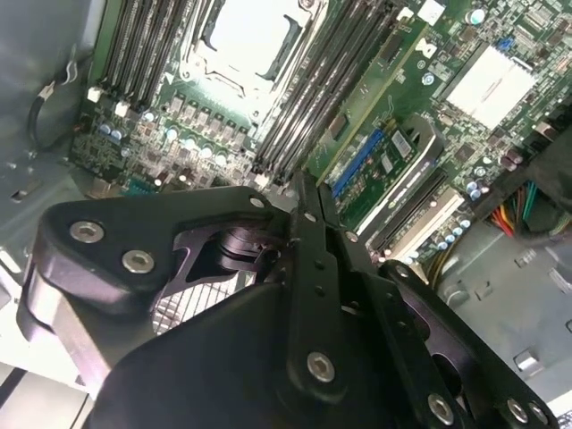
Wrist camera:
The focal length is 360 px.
Relative to the camera, the processor socket at x=246, y=37 sits at a depth of 23 centimeters.
The depth of the spot at pixel x=450, y=278 is 31 centimeters.
The scene depth at the spot at pixel x=403, y=253 is 31 centimeters.
